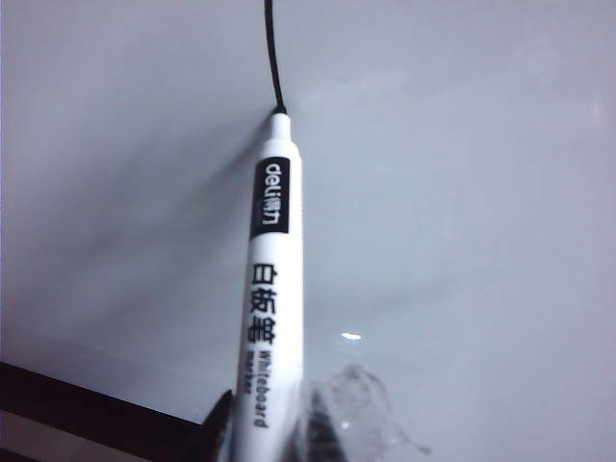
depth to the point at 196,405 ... 33.8 cm
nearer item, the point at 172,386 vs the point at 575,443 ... the point at 575,443
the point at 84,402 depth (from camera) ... 38.0 cm
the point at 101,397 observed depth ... 37.8 cm
